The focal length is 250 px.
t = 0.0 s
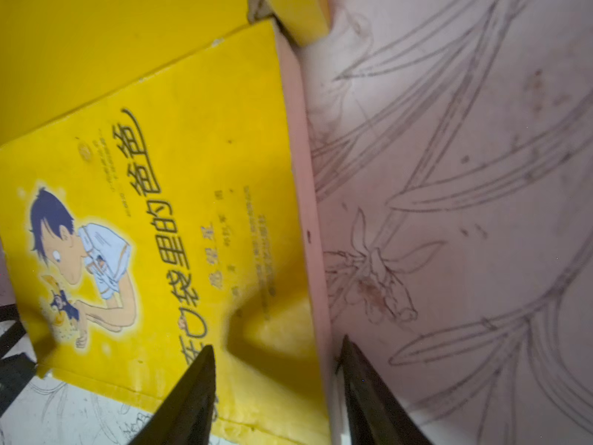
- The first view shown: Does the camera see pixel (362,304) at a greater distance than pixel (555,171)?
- Yes
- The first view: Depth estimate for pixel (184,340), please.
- About 0.110m
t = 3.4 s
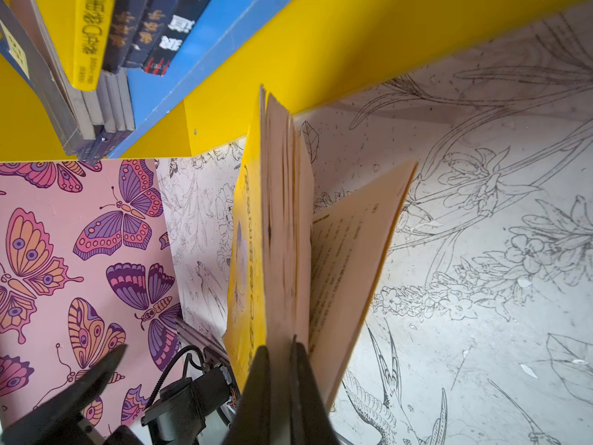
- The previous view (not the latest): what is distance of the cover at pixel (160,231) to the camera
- About 0.104m
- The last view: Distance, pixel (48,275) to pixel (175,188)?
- About 0.349m
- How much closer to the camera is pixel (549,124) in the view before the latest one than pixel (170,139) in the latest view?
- 0.354m
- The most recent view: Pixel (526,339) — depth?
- About 0.174m
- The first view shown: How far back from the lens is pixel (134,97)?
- About 0.092m
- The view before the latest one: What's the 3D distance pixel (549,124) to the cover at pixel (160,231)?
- About 0.133m
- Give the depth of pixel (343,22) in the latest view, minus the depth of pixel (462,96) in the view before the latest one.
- 0.130m
